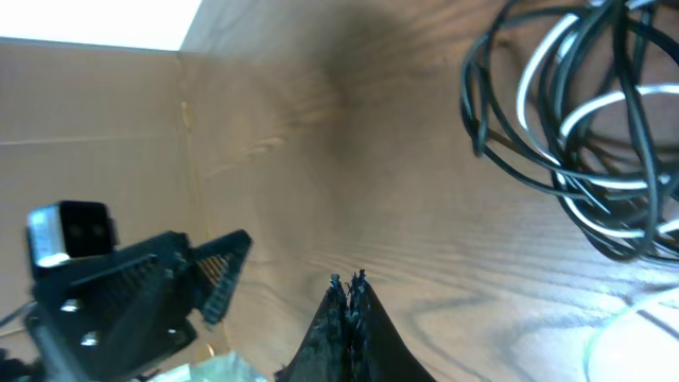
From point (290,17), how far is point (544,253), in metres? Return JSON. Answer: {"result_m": 0.38}
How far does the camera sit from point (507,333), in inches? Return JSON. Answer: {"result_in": 10}
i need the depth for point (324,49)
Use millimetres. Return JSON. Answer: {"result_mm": 381}
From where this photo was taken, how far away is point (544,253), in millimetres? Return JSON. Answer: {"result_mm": 225}
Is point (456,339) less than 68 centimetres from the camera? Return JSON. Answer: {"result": true}
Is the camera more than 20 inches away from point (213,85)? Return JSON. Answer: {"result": true}
